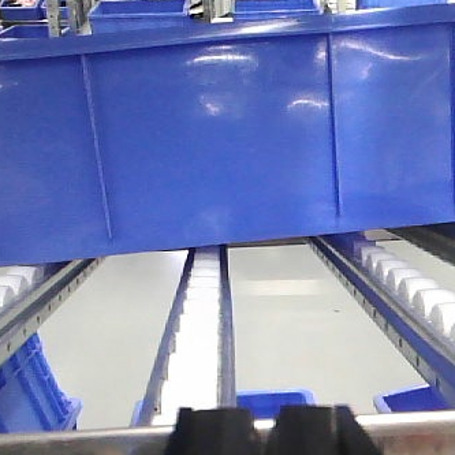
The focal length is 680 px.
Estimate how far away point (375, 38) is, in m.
0.521
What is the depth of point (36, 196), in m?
0.544
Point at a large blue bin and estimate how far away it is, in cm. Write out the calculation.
Pixel: (338, 123)
Edge pixels: (200, 27), (217, 243)
Apparent span = √((217 - 200)² + (243 - 27)²) = 217 px
Physical span ≈ 16.4 cm
Distance = focal length · physical span / apparent span = 680 · 16.4 / 217 = 51.4 cm
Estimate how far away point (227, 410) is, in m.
0.106
